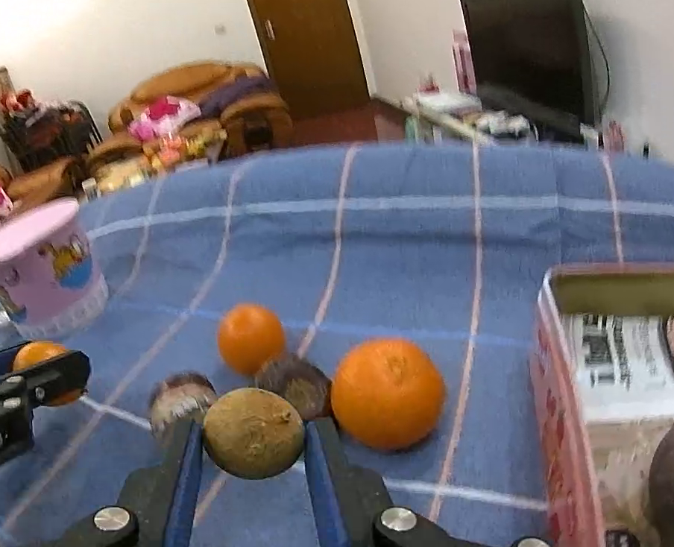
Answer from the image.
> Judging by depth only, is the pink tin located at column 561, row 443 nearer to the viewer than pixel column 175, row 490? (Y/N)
N
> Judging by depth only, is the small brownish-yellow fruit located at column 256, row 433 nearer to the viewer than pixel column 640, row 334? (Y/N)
Y
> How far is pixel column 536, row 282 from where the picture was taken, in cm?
~24.8 cm
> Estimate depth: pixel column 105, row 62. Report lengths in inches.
~138.9 in
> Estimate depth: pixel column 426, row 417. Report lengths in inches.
~6.8 in
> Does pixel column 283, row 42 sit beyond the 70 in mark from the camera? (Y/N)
Y
